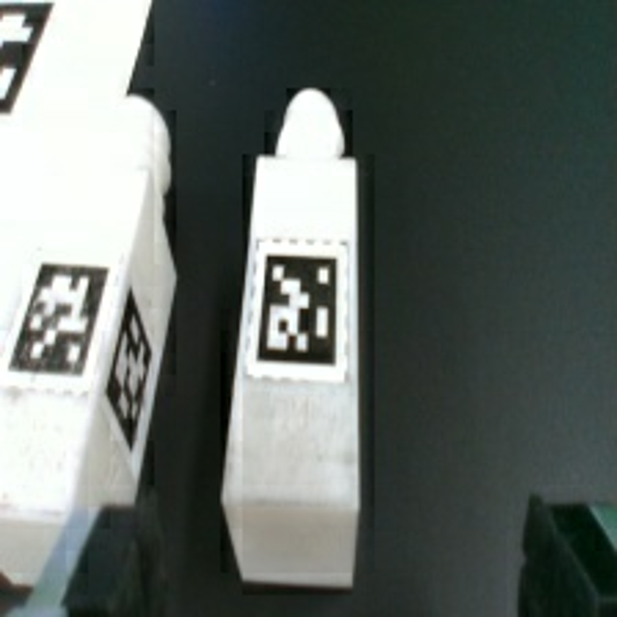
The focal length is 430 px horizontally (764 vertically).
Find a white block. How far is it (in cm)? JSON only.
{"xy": [293, 466], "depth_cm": 9.8}
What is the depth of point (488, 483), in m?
0.128
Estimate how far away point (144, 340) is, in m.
0.132
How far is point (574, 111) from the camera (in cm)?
18.3
